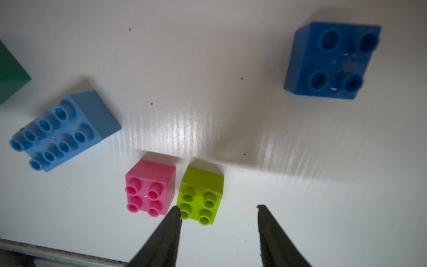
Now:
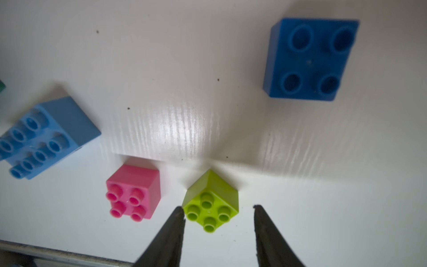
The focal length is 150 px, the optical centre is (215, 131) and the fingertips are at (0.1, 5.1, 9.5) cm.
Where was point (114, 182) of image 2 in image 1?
[134, 176]
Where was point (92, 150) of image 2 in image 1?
[111, 144]
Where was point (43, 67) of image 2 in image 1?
[71, 62]
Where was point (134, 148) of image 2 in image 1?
[153, 143]
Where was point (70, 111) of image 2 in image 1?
[95, 104]
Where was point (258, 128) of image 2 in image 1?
[276, 125]
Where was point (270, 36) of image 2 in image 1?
[294, 40]
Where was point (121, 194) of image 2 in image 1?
[139, 188]
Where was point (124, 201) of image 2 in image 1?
[141, 196]
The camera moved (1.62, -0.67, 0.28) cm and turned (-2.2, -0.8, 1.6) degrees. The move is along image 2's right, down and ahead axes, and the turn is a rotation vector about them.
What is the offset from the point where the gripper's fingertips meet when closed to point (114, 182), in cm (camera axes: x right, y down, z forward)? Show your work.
In image 1: (134, 176)
Lens distortion: small
Corrected for the turn = (134, 176) rotated by (2.2, 0.8, -1.6) degrees = (139, 172)
Parallax in x = 139 − 114 = 25 px
Pixels from centre = 139 − 215 = -76 px
Depth = (focal length × move right − pixels from centre × move ahead) / parallax = (150 × 1.62 − (-76) × 0.28) / 25 = (243 − (-21.28)) / 25 = 264.28 / 25 = 10.6 cm
Right of the camera ≈ -7.2 cm
Down from the camera ≈ 3.4 cm
Offset = (right, down, depth) − fingertips = (-7.2, 3.4, 10.6) − (0.1, 5.1, 9.5) = (-7.3, -1.7, 1.1) cm
Between the fingers? no
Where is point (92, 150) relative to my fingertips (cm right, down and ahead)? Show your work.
In image 1: (111, 144)
Lens distortion: small
Corrected for the turn = (111, 144) rotated by (2.2, 0.8, -1.6) degrees = (115, 141)
Parallax in x = 115 − 92 = 23 px
Pixels from centre = 115 − 215 = -100 px
Depth = (focal length × move right − pixels from centre × move ahead) / parallax = (150 × 1.62 − (-100) × 0.28) / 23 = (243 − (-28)) / 23 = 271 / 23 = 11.8 cm
Right of the camera ≈ -9.8 cm
Down from the camera ≈ 1.4 cm
Offset = (right, down, depth) − fingertips = (-9.8, 1.4, 11.8) − (0.1, 5.1, 9.5) = (-9.9, -3.7, 2.3) cm
Between the fingers? no
